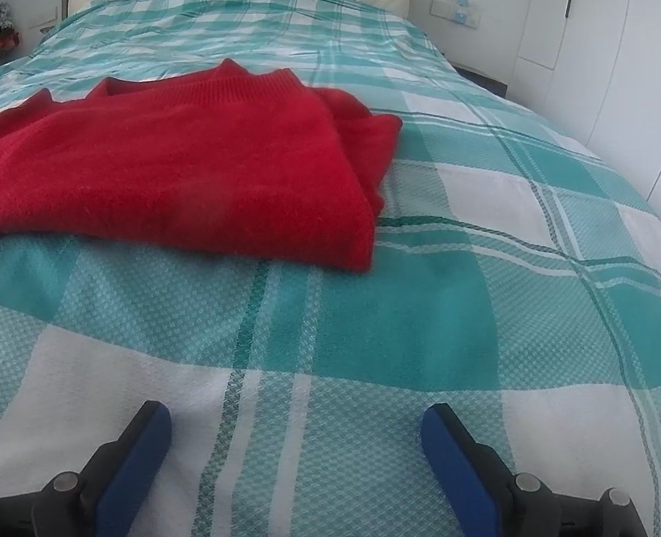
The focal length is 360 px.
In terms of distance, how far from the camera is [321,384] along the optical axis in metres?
0.098

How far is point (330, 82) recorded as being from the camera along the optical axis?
0.368 metres

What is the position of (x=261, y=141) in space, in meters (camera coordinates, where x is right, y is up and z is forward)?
(-0.039, 0.076, 0.204)

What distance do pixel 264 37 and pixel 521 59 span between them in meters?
1.407

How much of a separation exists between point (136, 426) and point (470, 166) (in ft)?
0.834

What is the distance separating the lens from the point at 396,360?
0.110 metres

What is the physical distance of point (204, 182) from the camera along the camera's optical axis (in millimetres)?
154

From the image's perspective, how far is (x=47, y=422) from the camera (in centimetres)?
7.1

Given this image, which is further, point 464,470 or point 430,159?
point 430,159

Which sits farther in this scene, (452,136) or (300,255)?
(452,136)

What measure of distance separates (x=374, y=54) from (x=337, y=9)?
0.681m

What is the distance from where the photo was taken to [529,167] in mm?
258

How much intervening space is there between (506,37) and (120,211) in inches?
81.32

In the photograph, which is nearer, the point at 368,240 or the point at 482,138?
the point at 368,240

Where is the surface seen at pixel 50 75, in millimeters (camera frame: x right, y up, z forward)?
(-550, 426, 492)

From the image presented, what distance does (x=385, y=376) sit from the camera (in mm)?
105

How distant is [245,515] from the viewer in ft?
0.219

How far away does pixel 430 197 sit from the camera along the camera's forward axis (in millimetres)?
206

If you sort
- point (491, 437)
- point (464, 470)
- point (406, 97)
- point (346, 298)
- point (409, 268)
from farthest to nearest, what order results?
point (406, 97) → point (409, 268) → point (346, 298) → point (491, 437) → point (464, 470)

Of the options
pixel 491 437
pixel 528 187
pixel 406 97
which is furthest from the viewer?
pixel 406 97

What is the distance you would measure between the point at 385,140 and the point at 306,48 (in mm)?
709

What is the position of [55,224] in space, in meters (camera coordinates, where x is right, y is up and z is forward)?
(-0.118, 0.023, 0.123)

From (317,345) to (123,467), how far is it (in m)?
0.067
